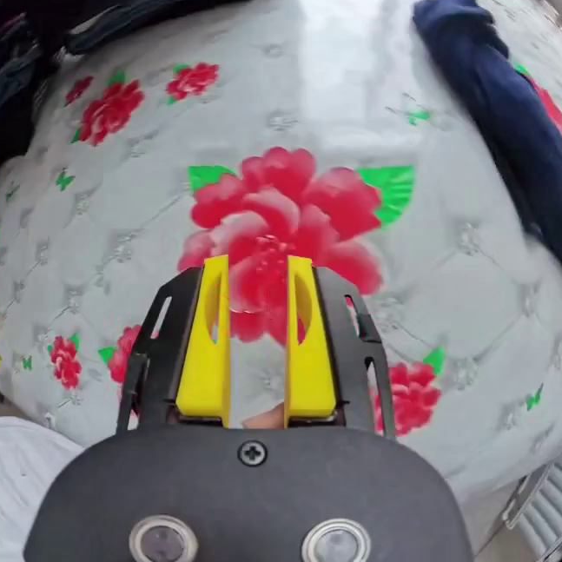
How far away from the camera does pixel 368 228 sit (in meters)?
0.229

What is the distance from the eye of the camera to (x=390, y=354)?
22.1 cm

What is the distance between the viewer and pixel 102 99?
0.929 feet

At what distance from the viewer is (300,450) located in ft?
0.157

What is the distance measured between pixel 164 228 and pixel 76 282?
0.555 feet

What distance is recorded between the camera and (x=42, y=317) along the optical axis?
0.274 metres

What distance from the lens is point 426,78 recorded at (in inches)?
8.86

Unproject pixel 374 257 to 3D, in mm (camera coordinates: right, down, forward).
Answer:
(91, -21, 227)

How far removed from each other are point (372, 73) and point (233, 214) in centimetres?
26.1

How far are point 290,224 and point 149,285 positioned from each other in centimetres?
17.2

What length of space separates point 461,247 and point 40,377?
63.3 centimetres

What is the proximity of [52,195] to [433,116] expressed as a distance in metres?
0.593

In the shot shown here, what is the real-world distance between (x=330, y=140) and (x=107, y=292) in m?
0.326

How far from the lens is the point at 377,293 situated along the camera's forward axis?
0.738ft

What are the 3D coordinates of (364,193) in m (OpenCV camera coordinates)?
(0.086, -0.086, 0.230)

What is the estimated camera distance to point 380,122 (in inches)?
9.11

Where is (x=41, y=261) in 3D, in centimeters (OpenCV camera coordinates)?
(-40.0, -2.7, 28.0)

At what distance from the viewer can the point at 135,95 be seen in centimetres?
27.4
